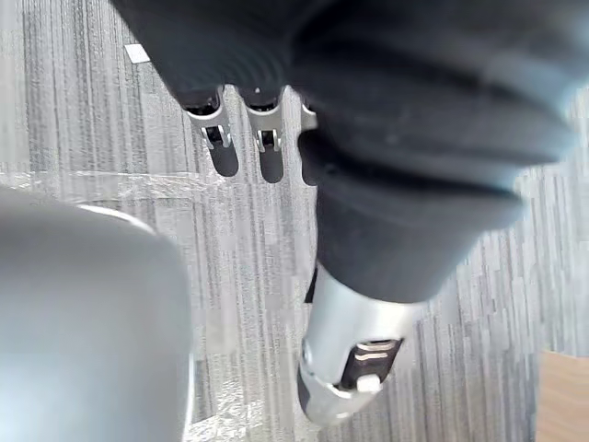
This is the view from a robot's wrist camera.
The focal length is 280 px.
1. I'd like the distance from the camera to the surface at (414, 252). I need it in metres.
approximately 0.062 m
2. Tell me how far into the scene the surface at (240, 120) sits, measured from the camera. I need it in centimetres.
approximately 61.2 cm
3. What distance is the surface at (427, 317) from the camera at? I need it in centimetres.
approximately 88.1 cm
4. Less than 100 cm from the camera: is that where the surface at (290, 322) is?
yep
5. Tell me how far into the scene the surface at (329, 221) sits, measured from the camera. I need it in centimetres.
approximately 6.3 cm
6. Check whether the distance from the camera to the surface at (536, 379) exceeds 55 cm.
yep
